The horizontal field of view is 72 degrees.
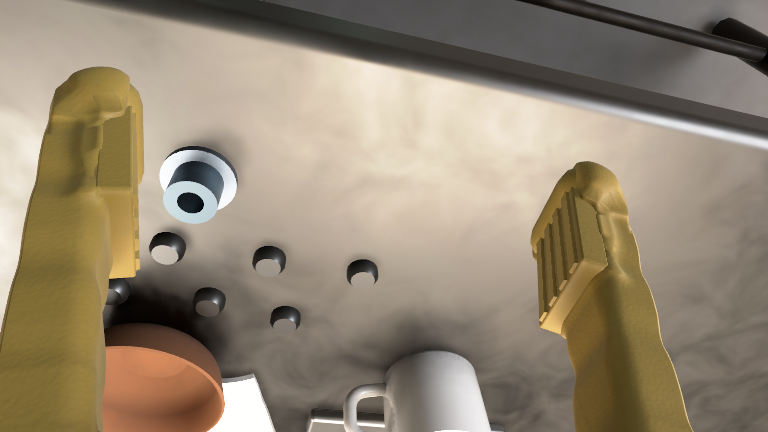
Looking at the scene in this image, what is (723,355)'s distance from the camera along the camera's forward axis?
50.2 cm

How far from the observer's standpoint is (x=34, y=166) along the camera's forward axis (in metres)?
0.335

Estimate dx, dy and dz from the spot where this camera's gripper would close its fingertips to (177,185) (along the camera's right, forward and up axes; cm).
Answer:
(-11.7, 18.2, 0.6)

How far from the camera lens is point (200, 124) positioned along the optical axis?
1.065ft

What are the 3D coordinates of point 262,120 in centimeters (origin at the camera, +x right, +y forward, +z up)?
(-7.4, 32.6, 5.8)

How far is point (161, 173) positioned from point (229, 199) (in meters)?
0.045

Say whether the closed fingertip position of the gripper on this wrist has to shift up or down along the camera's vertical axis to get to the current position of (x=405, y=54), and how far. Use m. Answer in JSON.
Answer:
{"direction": "up", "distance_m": 0.082}

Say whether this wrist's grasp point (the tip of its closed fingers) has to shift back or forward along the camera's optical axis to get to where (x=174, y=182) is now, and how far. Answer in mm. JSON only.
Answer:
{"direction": "forward", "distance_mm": 182}

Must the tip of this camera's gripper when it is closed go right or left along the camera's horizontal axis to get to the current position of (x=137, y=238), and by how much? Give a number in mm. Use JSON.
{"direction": "left", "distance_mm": 39}

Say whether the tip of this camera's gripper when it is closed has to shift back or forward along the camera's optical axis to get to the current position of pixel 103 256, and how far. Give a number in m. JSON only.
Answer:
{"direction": "back", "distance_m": 0.049}

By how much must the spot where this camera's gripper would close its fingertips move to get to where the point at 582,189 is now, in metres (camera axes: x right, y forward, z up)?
(0.054, -0.007, -0.006)

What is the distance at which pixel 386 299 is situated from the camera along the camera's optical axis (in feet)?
1.401

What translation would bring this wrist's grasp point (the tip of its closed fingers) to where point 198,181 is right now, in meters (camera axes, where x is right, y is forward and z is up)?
(-0.105, 0.184, 0.008)

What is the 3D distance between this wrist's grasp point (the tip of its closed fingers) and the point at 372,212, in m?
0.239

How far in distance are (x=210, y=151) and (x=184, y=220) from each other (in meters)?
0.046

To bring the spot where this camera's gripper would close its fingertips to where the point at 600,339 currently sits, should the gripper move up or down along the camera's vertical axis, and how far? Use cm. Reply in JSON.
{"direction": "down", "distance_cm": 3.6}

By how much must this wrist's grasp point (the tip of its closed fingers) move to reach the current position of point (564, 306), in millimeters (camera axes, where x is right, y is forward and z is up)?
(45, -20, -32)

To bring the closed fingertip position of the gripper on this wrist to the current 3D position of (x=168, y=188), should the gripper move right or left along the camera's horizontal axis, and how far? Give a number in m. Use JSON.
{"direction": "left", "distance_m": 0.122}

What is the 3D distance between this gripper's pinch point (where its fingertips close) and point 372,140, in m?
0.207

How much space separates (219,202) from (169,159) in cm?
4.2
